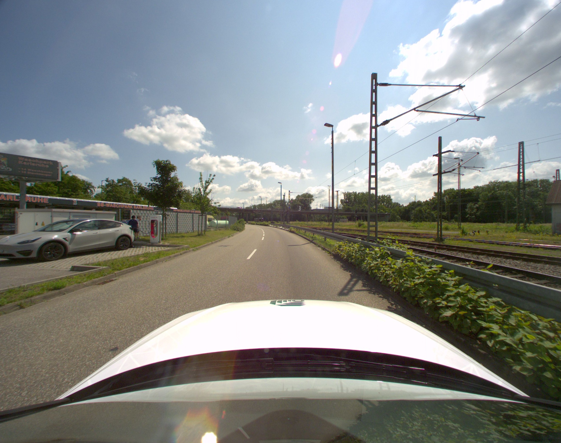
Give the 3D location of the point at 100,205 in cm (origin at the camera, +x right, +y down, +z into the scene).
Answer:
(-2537, -206, 2887)

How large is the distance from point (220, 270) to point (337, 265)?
12.4 feet

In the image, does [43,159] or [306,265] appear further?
[43,159]

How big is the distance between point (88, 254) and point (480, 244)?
23789mm

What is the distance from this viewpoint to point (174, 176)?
1340 centimetres

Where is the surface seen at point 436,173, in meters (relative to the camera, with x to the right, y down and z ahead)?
(12.83, -3.91, 17.68)

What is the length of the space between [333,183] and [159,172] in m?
13.8

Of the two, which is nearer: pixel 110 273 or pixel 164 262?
pixel 110 273

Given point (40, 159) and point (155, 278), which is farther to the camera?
point (40, 159)

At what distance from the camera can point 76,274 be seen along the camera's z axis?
18.2 feet

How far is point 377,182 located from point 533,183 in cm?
3542

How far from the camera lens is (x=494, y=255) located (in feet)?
33.4

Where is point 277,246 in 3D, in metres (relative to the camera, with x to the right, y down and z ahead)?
(-0.43, 1.56, 12.41)

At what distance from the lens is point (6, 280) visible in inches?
219

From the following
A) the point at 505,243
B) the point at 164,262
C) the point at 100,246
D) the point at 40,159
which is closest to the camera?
the point at 164,262

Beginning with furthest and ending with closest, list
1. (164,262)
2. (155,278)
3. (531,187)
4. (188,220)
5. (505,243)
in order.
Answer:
(531,187), (188,220), (505,243), (164,262), (155,278)

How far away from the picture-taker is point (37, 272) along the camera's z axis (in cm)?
631

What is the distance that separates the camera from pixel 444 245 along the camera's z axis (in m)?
14.2

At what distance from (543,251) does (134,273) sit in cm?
2004

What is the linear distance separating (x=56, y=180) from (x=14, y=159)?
1.93 m

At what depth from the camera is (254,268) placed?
22.5ft

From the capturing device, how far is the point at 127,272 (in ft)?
21.6

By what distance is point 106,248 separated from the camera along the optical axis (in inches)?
395
